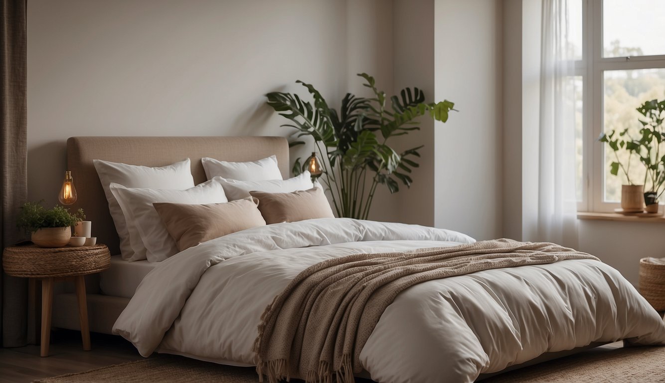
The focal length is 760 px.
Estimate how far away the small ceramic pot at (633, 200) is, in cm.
637.1
